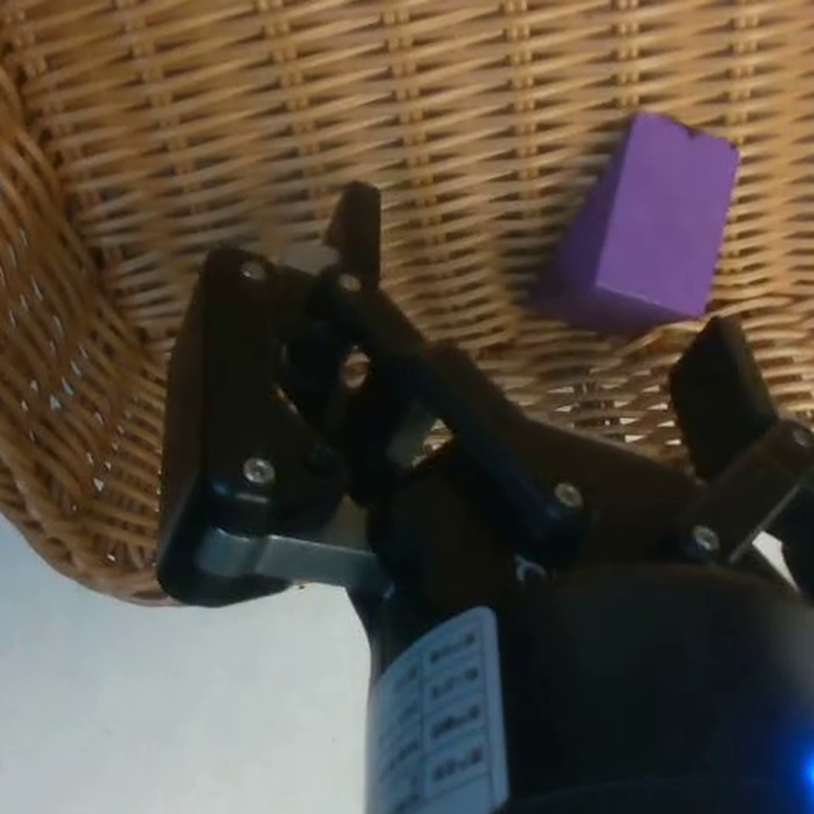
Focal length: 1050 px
Q: What is the true length of the purple triangular block, not its size in pixels?
A: 2 inches
Q: Does the purple triangular block measure less than 0.82 inches from side to side? (Y/N)
A: N
Q: Estimate the camera's range to the wicker basket.
A: 10 inches
Q: Please tell me the depth of the purple triangular block as seen from the camera.
A: 10 inches
